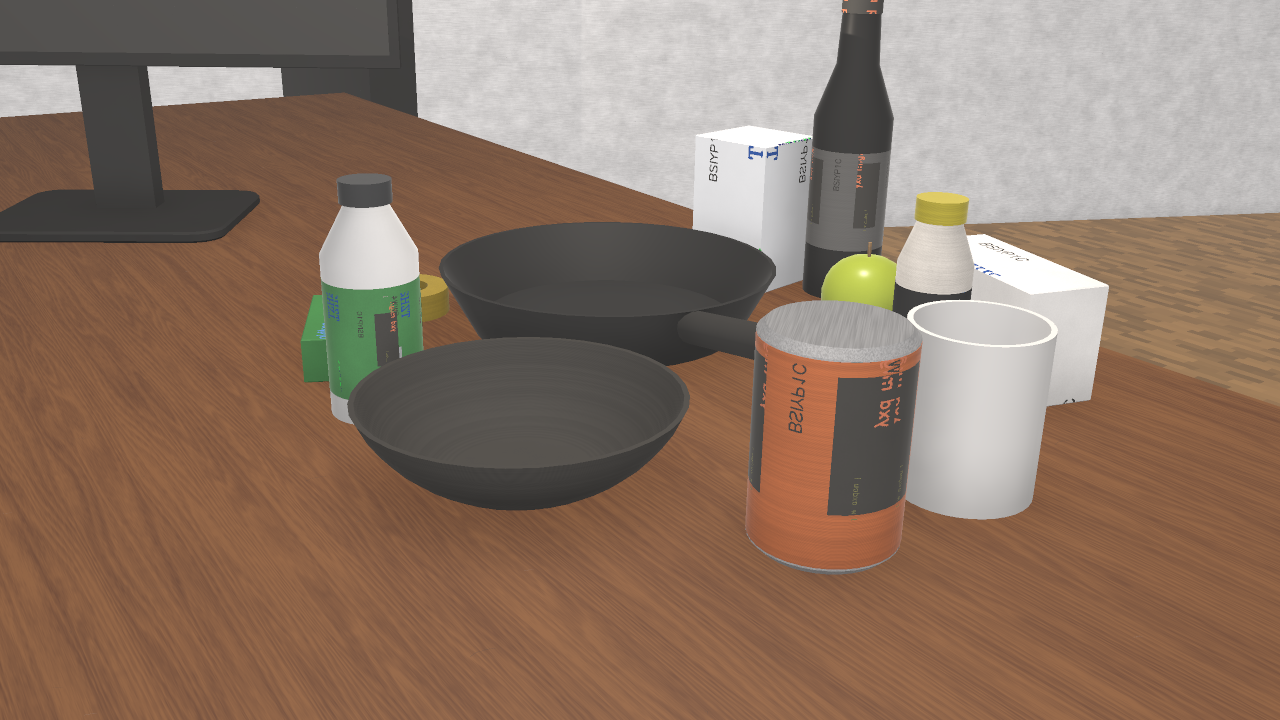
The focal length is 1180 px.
> Tell me how far into the scene the pan @ <613, 286> sits, measured from the camera. (Unit: centimeters)
roughly 93.4 cm
> What's the range from the camera to the bowl @ <519, 418> in centimeters?
roughly 67.8 cm
> Say the depth of the mug @ <979, 407>. (Unit: centimeters)
roughly 57.1 cm
> What's the distance to the bottle @ <849, 150> from the camera position in centimeters?
roughly 88.1 cm
> Say the depth of the surface at <527, 301>. (Unit: centimeters)
roughly 89.5 cm
